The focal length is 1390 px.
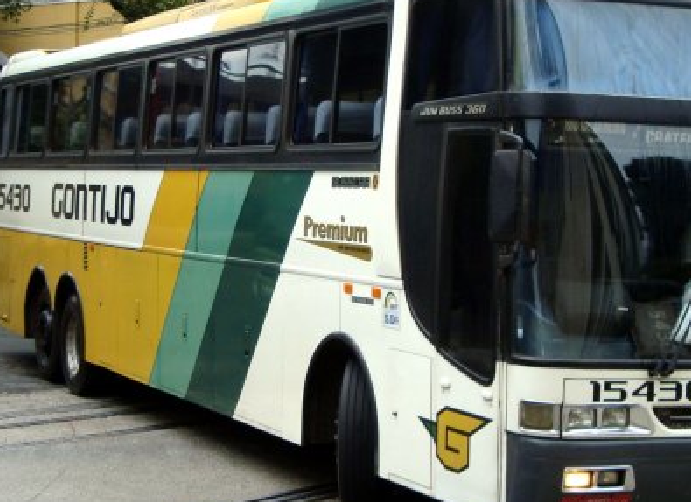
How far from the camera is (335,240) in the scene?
27.5 ft

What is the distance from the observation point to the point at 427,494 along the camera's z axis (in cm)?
733

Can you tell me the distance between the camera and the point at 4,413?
12.1 m

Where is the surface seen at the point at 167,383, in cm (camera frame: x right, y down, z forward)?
(-140, 104, 1102)

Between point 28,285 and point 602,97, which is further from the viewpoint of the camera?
point 28,285

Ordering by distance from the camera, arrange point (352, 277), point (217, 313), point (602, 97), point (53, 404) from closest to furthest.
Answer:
point (602, 97) < point (352, 277) < point (217, 313) < point (53, 404)

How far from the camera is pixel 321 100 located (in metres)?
8.70

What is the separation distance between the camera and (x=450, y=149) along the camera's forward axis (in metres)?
7.13

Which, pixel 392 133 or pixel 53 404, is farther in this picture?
pixel 53 404

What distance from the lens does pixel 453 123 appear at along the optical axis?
7109mm

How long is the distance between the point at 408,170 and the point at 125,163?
4.89 metres

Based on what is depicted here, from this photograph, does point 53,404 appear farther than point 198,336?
Yes

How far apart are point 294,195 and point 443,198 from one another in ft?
6.54

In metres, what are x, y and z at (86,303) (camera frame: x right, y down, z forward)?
(-2.38, 0.48, 12.93)

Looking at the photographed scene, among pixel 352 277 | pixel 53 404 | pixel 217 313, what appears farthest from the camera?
pixel 53 404

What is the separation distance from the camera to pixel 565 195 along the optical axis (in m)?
6.57

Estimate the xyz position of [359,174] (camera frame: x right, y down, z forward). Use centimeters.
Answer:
(8, -45, 807)

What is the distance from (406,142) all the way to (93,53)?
6.09 meters

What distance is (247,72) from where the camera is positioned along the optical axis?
9753mm

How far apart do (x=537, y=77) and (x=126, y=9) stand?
16.8 metres

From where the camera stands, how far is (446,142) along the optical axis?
7147mm

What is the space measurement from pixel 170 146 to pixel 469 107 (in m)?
4.53

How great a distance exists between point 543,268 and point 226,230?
3.89 meters
